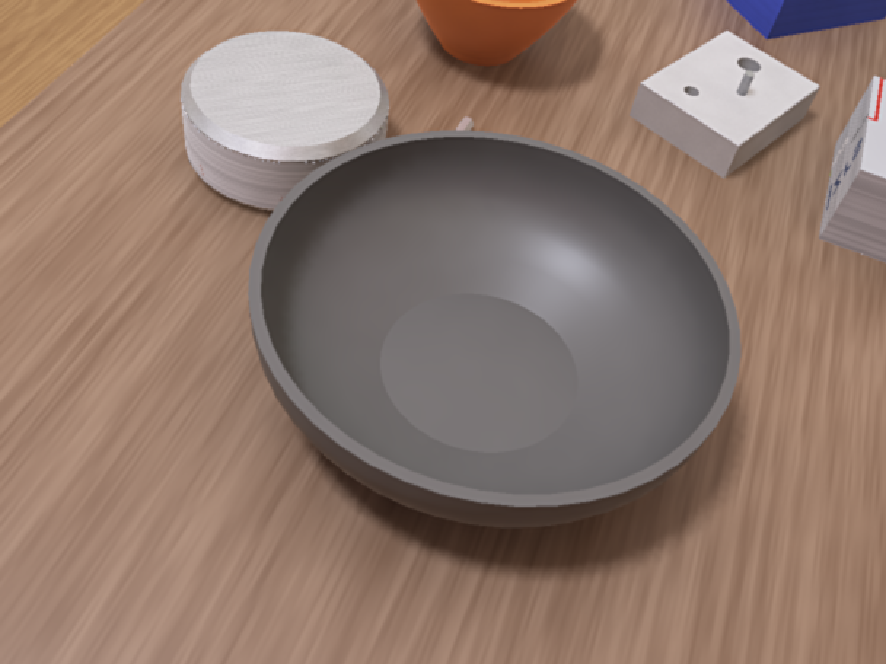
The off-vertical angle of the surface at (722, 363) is 6°.
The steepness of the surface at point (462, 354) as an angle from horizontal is 0°.
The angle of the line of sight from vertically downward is 41°.
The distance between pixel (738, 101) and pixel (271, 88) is 22.3 cm.
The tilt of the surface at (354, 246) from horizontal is 39°.
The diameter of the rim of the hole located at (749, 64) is 1.2 cm.
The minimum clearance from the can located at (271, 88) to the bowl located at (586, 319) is 1.7 cm.
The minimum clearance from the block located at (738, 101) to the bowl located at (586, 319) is 9.6 cm.
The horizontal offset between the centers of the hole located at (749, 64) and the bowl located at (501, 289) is 24.1 cm.
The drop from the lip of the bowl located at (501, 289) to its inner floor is 4.4 cm.
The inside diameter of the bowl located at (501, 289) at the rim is 15.9 cm.
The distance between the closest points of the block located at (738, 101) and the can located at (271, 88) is 12.9 cm.
